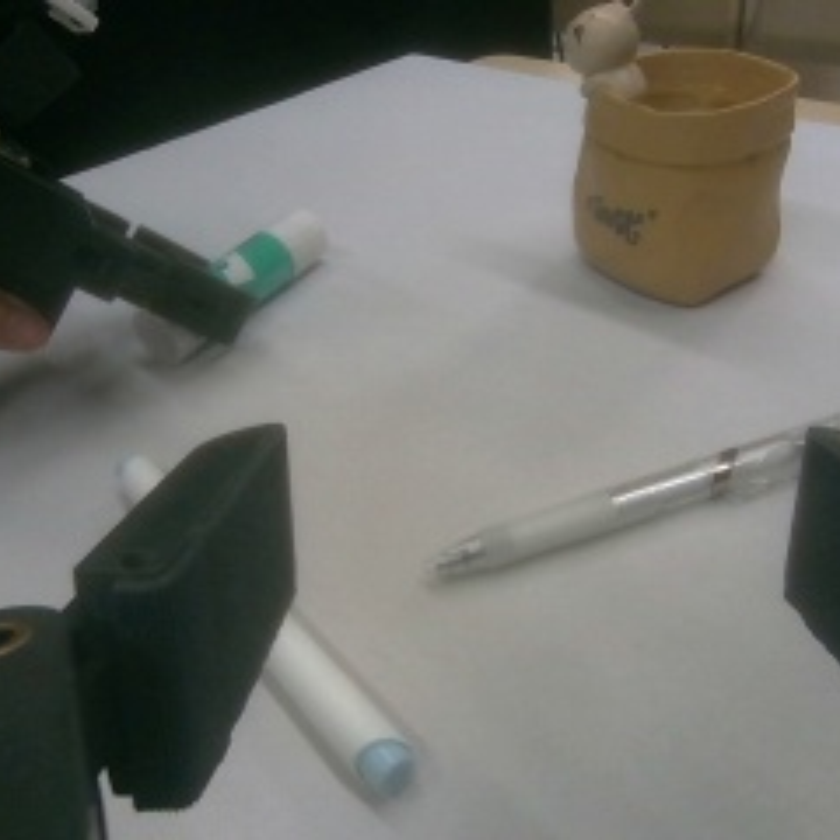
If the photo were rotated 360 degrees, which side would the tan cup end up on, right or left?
right

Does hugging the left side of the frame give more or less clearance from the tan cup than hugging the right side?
more

